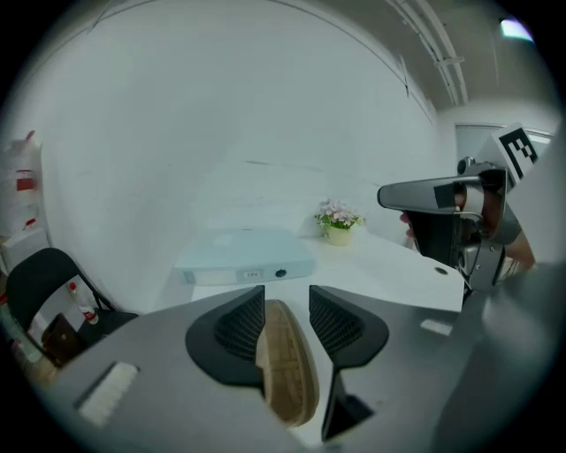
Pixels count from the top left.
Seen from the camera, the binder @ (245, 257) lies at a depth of 0.300 m.
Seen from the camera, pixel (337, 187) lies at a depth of 0.597 m.
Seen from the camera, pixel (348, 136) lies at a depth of 0.547 m.
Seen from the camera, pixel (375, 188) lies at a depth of 0.711 m.
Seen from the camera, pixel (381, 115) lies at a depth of 0.592 m.
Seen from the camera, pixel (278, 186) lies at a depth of 0.492 m.
